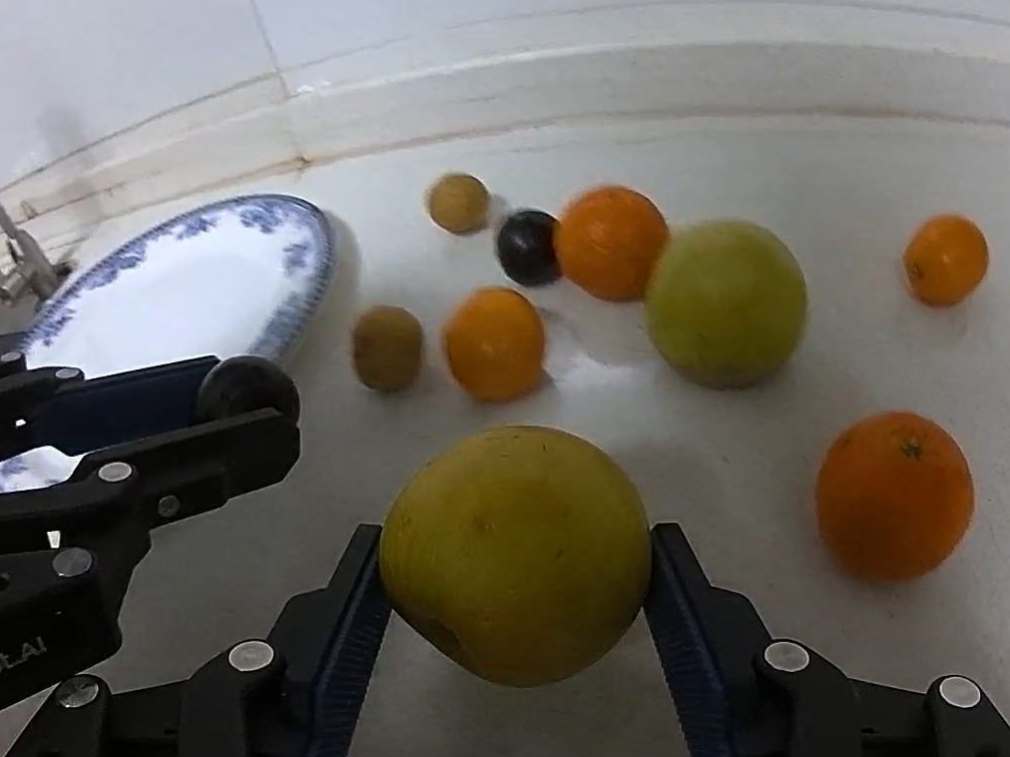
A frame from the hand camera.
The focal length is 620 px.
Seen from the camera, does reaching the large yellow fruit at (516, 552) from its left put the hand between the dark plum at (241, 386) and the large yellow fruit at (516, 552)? Yes
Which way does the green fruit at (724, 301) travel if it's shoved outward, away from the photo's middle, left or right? Right
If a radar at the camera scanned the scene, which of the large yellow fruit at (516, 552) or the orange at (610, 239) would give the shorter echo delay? The large yellow fruit
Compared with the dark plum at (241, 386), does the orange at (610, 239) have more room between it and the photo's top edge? No
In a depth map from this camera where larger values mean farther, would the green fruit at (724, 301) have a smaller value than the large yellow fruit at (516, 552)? No
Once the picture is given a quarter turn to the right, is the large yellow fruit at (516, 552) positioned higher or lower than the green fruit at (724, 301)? Higher
